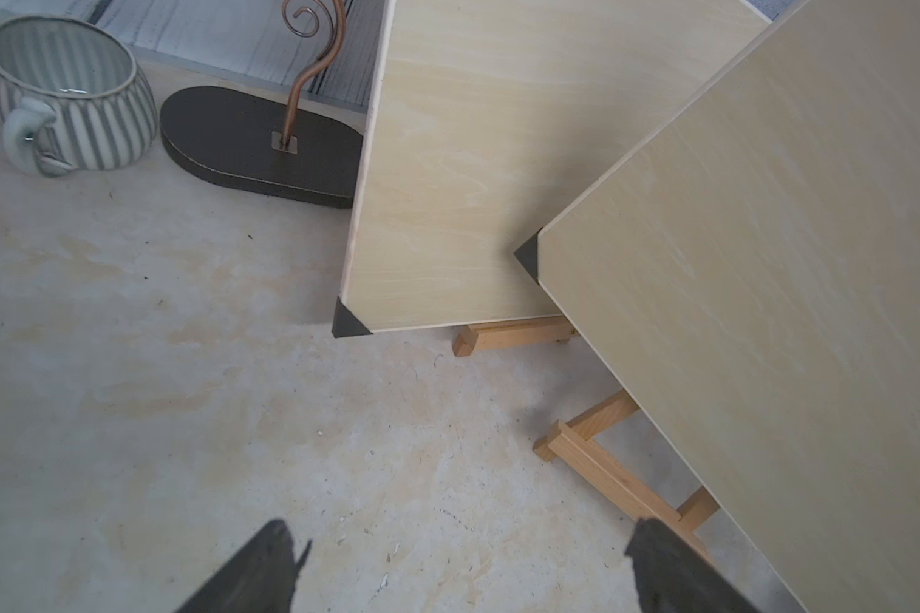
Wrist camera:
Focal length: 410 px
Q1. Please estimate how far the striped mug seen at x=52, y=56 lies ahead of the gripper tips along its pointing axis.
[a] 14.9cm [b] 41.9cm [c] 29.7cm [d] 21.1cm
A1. [c] 29.7cm

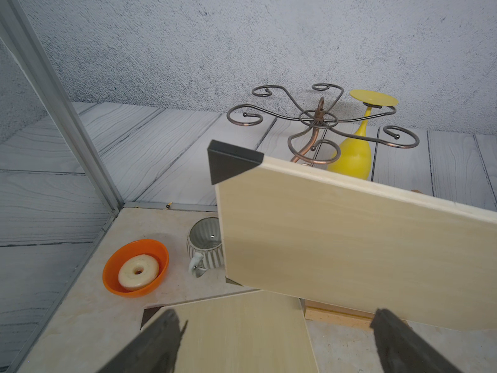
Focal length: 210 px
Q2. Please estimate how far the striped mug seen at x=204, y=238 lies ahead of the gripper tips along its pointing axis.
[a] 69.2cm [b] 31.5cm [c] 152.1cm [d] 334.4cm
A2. [b] 31.5cm

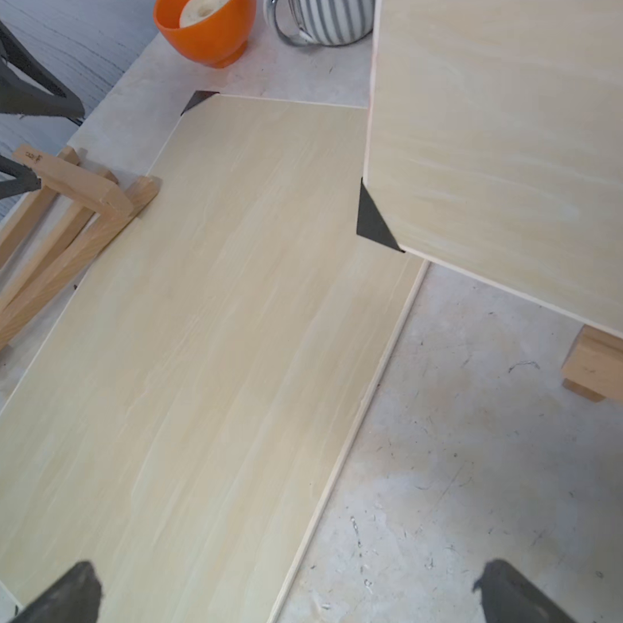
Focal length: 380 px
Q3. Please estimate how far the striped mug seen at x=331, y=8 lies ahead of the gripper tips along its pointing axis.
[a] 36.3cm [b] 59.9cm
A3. [a] 36.3cm

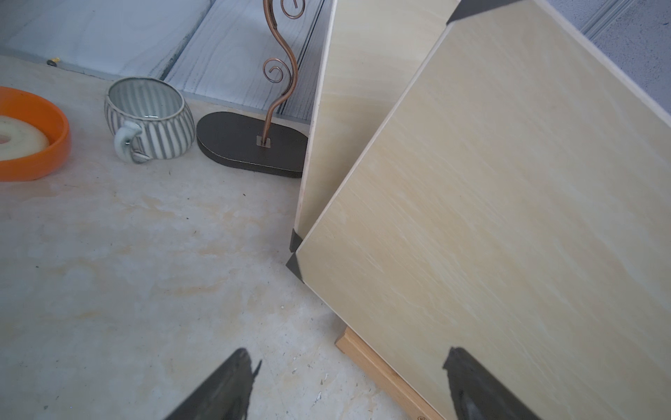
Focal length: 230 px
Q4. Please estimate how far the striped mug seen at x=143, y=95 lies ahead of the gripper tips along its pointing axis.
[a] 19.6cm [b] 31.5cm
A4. [b] 31.5cm

